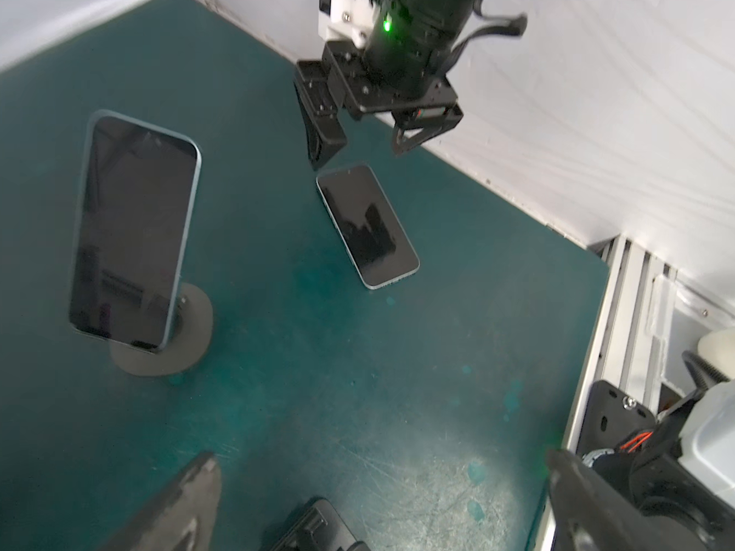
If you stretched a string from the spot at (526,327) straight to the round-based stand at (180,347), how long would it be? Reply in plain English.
Just about 13.8 in.
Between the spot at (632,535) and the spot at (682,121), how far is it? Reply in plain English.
Best guess: 17.8 in.
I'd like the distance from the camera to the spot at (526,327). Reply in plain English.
Close to 16.0 in.
